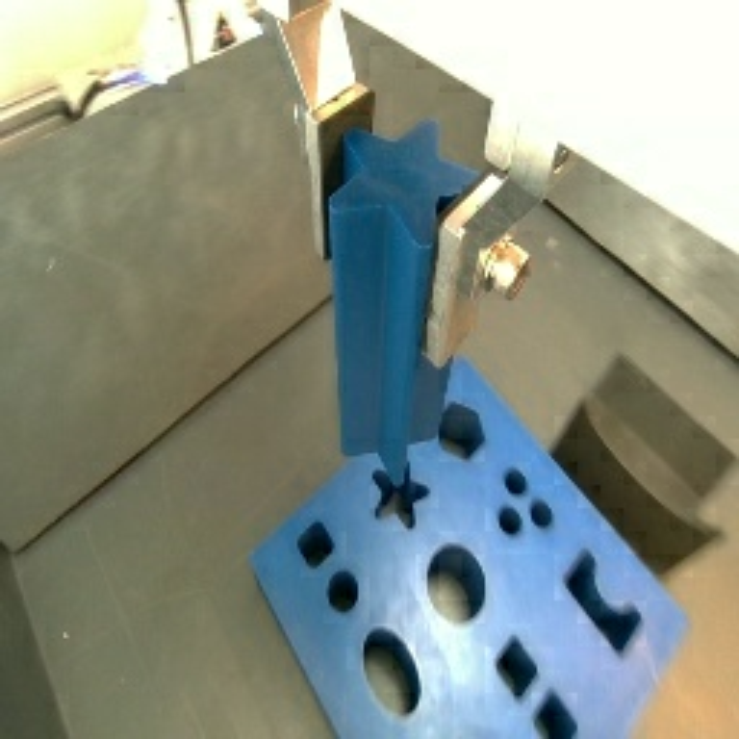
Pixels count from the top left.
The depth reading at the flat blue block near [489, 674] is 0.306 metres.
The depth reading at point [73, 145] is 0.359 metres.
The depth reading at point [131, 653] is 0.346 metres.
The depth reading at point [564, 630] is 0.320 metres.
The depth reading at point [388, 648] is 0.344 metres.
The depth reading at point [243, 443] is 0.431 metres.
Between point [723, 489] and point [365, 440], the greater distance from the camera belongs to point [723, 489].
